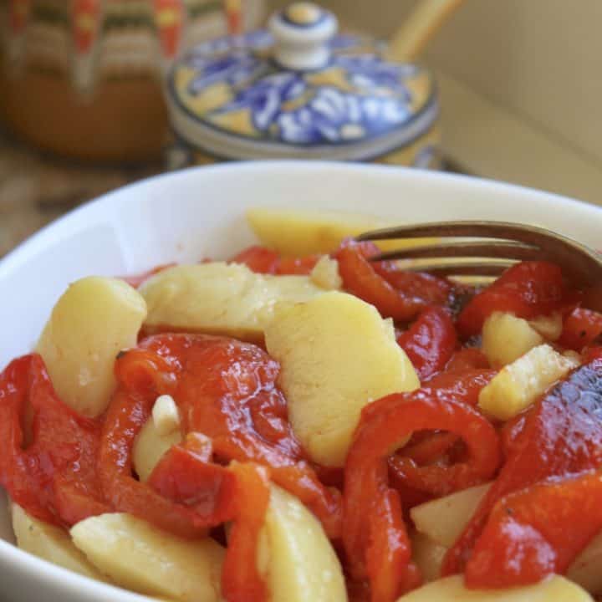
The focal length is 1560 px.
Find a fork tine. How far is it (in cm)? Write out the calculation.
Pixel: (461, 231)
Edges: (355, 237), (551, 232)
Span in pixels = sqrt((551 - 355)^2 + (237 - 232)^2) = 196 px
True span: about 5.0 cm
Distance from the camera = focal length * true span / span in pixels = 1560 * 5.0 / 196 = 39.8 cm
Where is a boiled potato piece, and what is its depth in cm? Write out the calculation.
Pixel: (315, 229)
Edges: (250, 224), (436, 239)
Span in pixels = sqrt((436 - 250)^2 + (239 - 224)^2) = 187 px
True span: about 5.3 cm
Distance from the camera = focal length * true span / span in pixels = 1560 * 5.3 / 187 = 44.2 cm
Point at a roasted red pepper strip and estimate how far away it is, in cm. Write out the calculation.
Pixel: (212, 411)
Edges: (119, 386), (338, 495)
Span in pixels = sqrt((338 - 119)^2 + (495 - 386)^2) = 245 px
True span: about 5.6 cm
Distance from the camera = focal length * true span / span in pixels = 1560 * 5.6 / 245 = 35.7 cm
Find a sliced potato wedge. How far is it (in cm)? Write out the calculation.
Pixel: (499, 595)
Edges: (397, 600), (586, 592)
Span in pixels = sqrt((586 - 397)^2 + (600 - 592)^2) = 189 px
True span: about 3.9 cm
Distance from the camera = focal length * true span / span in pixels = 1560 * 3.9 / 189 = 32.2 cm
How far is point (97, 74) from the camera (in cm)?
59.5
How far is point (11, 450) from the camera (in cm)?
37.1
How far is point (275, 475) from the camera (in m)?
0.342
